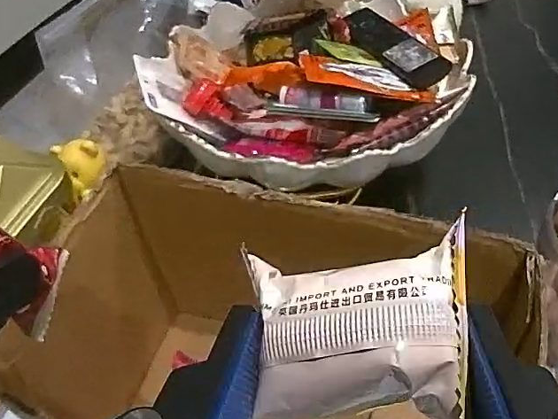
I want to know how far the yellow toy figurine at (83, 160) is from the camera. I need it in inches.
16.3
